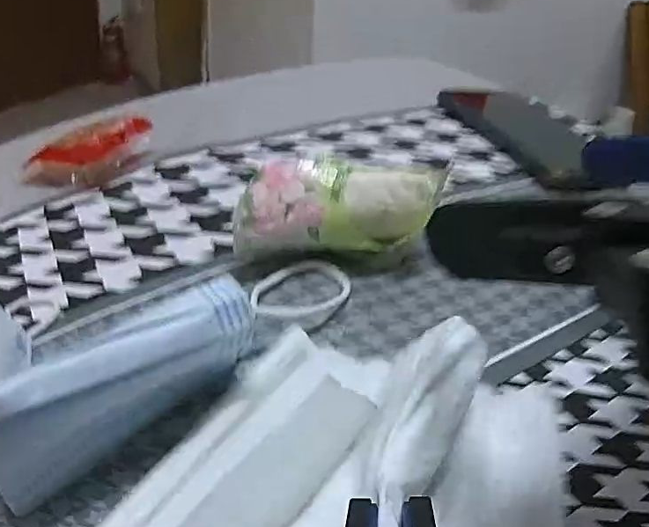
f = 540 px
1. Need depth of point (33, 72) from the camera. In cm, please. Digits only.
314.1
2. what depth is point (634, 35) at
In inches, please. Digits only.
70.8
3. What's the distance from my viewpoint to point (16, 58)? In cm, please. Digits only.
302.5
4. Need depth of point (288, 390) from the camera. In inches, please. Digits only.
6.5
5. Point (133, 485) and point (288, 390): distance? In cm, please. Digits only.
5.7
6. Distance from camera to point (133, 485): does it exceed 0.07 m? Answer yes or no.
yes
